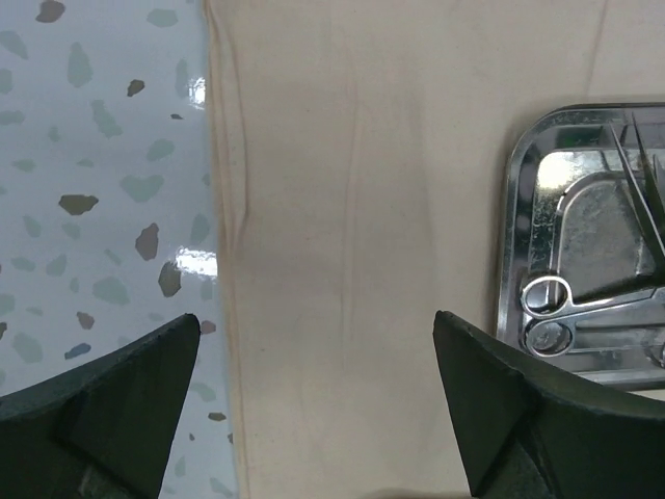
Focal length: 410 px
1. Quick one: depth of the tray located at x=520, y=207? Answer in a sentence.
The camera is 22.3 centimeters from the tray located at x=520, y=207.
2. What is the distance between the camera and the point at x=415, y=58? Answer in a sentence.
I'd say 20.4 centimeters.
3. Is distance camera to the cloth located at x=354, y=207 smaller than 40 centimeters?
yes
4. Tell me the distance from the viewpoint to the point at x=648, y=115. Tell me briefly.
Somewhere near 21.3 centimeters.
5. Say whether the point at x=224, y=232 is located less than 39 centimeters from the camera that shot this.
yes
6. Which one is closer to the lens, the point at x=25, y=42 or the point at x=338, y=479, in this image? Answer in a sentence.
The point at x=25, y=42 is closer.
